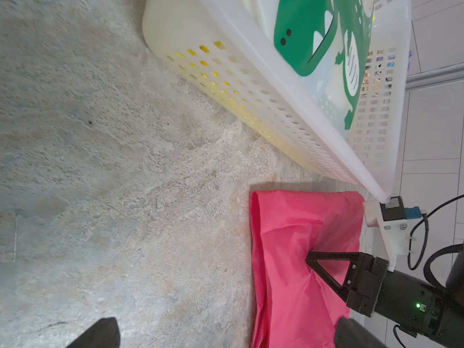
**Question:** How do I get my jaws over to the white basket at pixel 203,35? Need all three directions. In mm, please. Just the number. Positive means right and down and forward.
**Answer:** -13, -99, 68

